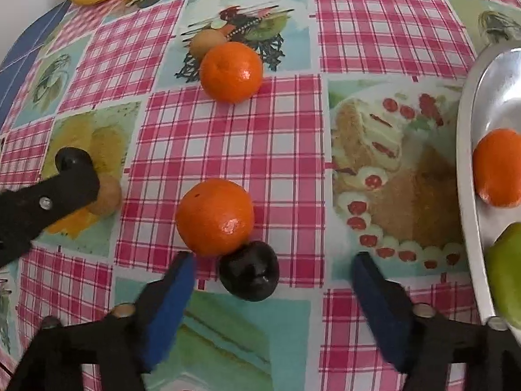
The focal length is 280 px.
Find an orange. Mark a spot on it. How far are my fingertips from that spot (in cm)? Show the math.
Where the fingertips would meet: at (273, 260), depth ≈ 12.9 cm
Orange: at (216, 215), depth ≈ 11.3 cm
Forward = object depth − fingertip depth = 11.3 − 12.9 = -1.6 cm
Right of the fingertips ≈ -2.4 cm
Down from the fingertips ≈ -2.4 cm
Total distance = √(forward² + right² + down²) = √((-1.6)² + (-2.4)² + (-2.4)²) = 3.8 cm
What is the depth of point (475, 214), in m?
0.088
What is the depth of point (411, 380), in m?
0.045
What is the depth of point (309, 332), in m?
0.116
